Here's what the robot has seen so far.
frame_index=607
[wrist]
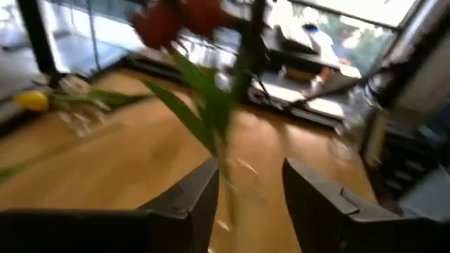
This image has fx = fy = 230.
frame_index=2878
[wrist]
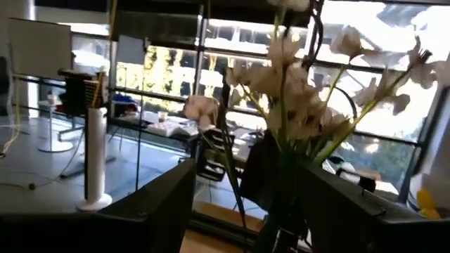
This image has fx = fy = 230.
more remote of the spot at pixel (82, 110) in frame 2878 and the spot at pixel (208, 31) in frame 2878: the spot at pixel (208, 31) in frame 2878
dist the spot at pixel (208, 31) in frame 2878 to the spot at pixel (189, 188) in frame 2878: 361.6 centimeters
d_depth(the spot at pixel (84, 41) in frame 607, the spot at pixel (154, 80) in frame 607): 211.8 centimeters
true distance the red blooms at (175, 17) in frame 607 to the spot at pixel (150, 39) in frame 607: 2.7 centimeters
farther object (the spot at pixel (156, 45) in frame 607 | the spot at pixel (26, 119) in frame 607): the spot at pixel (26, 119) in frame 607
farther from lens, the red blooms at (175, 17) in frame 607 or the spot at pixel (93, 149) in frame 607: the spot at pixel (93, 149) in frame 607
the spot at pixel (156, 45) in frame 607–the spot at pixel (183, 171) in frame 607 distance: 28.6 centimeters
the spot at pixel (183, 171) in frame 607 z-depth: 43.3 centimeters
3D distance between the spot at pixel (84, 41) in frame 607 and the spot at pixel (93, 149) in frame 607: 302.6 centimeters
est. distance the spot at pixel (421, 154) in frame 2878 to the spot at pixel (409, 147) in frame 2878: 14.2 centimeters
